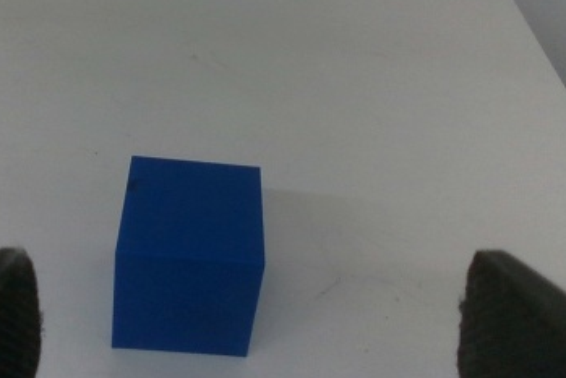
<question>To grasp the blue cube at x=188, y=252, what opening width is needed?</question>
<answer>4.8cm</answer>
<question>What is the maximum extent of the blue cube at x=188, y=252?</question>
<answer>6.8cm</answer>
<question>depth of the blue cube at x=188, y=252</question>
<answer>23.9cm</answer>
